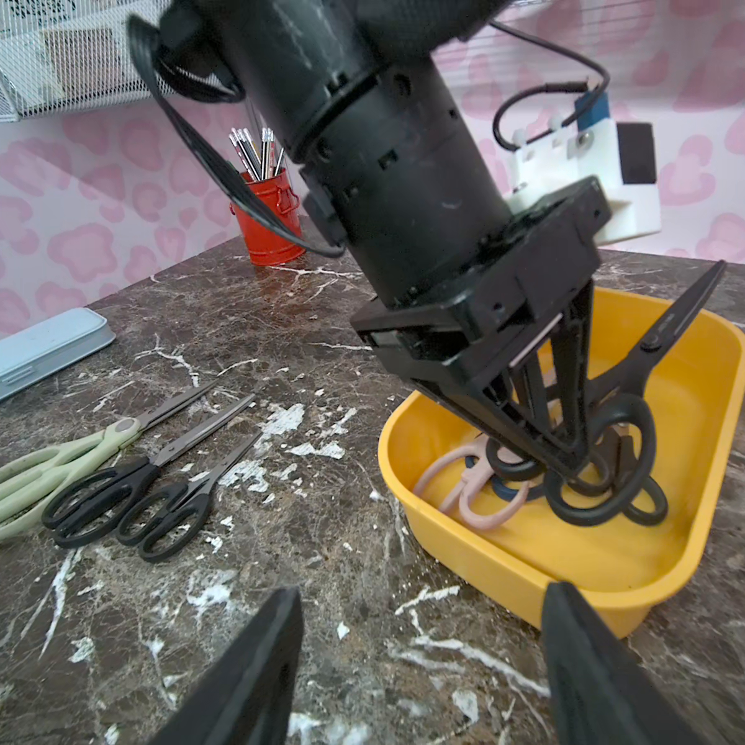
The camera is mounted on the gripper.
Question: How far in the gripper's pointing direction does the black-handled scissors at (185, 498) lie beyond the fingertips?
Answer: about 174 mm

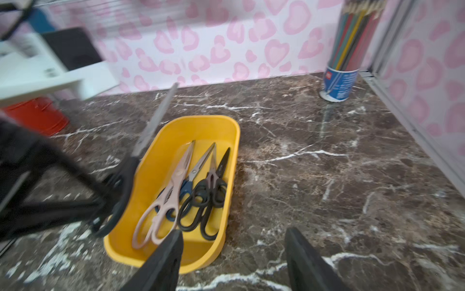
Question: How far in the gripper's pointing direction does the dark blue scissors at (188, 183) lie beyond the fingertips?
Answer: about 180 mm

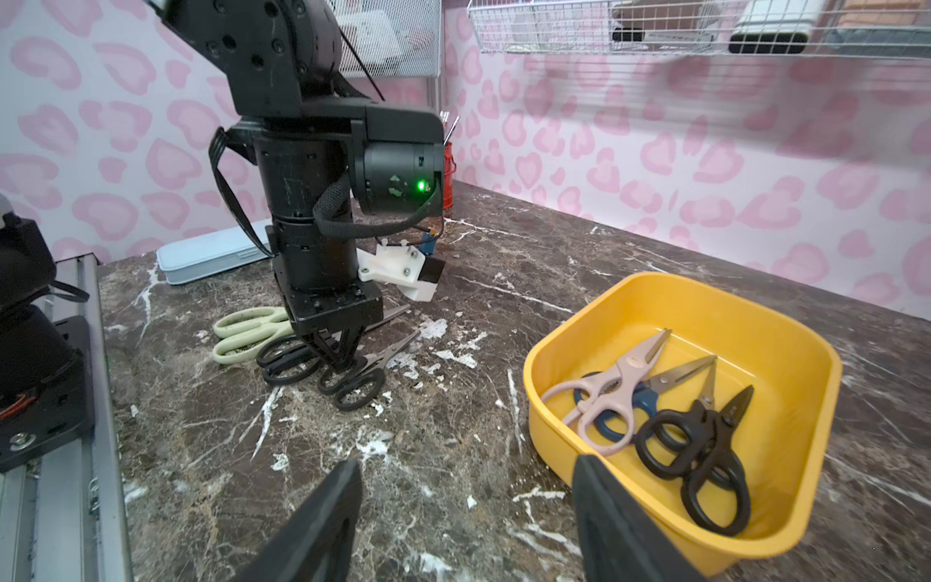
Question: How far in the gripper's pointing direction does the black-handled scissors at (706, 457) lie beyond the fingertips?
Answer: about 94 mm

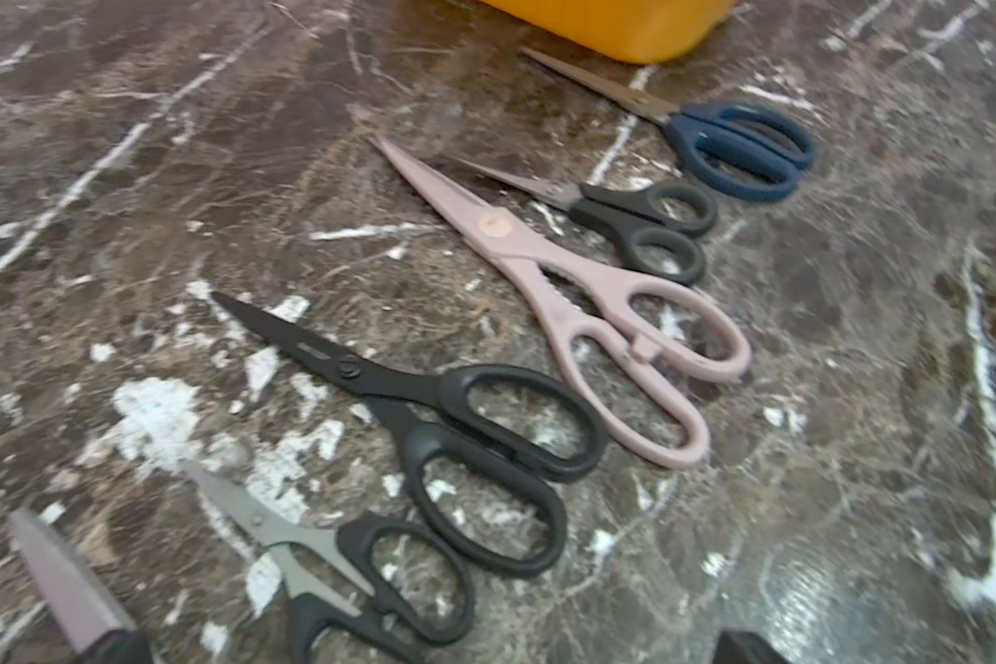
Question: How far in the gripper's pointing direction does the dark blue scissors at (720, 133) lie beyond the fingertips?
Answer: about 251 mm

